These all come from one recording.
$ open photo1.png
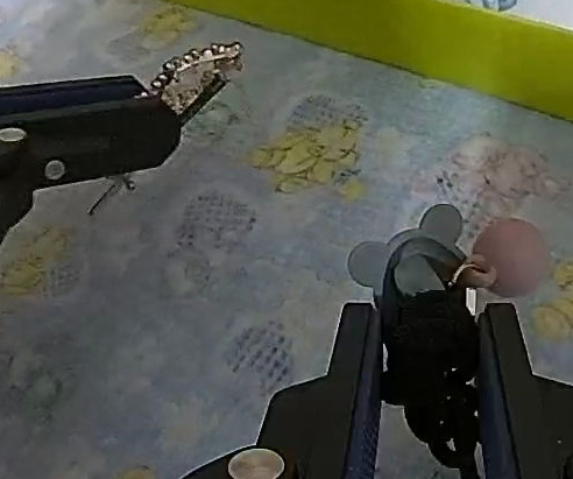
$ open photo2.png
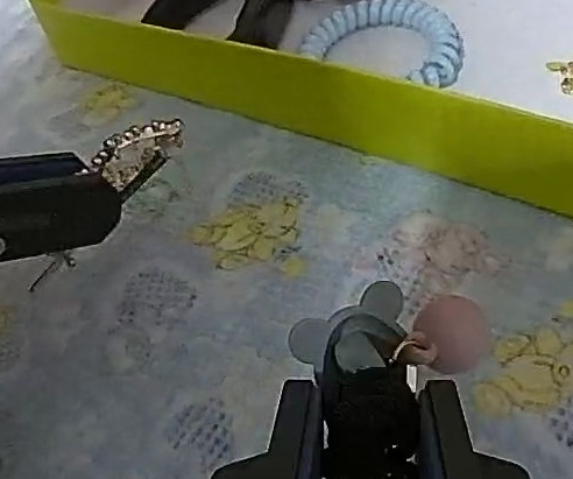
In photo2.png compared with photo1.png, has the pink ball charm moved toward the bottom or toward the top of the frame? toward the bottom
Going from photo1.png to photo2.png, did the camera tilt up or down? up
